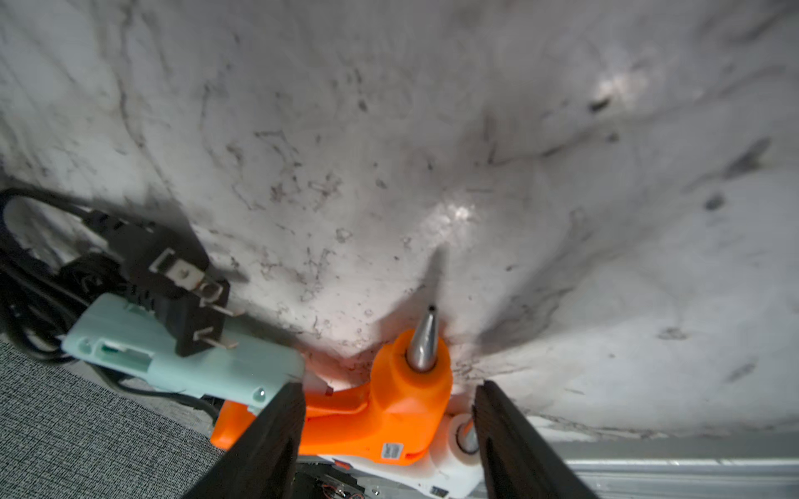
[request] tool tip to the orange hot melt glue gun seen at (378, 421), in tool frame
[reply] 0.2 in left, 0.6 in down, 0.1 in forward
